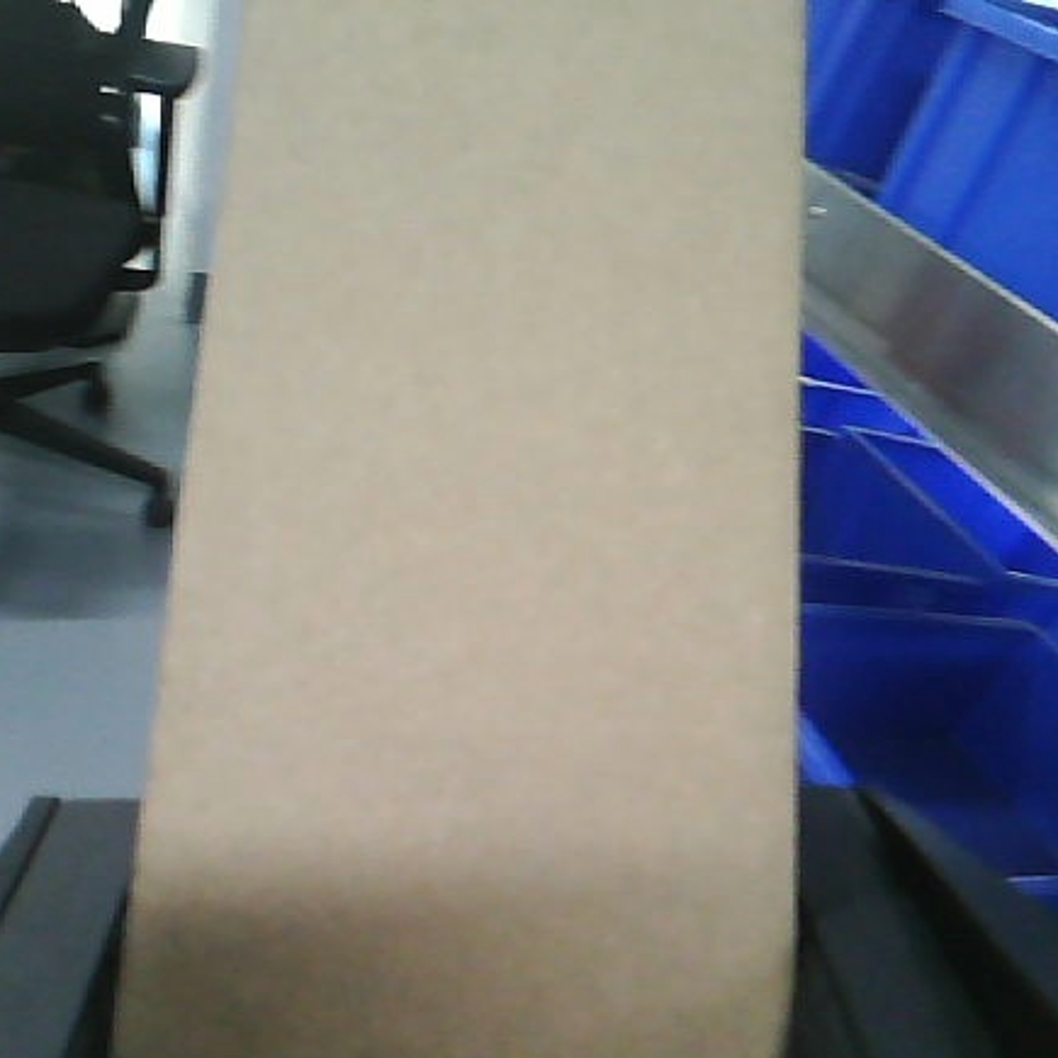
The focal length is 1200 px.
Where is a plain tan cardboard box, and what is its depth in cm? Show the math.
Position in the image: (485, 560)
Edges: (171, 580), (796, 588)
Span in pixels = √((796 − 171)² + (588 − 580)²) = 625 px
Real span ≈ 4.5 cm
Depth = focal length × real span ÷ span in pixels = 1200 × 4.5 ÷ 625 = 8.6 cm
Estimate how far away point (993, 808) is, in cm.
119.1
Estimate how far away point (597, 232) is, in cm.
9.2
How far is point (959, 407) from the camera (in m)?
0.752
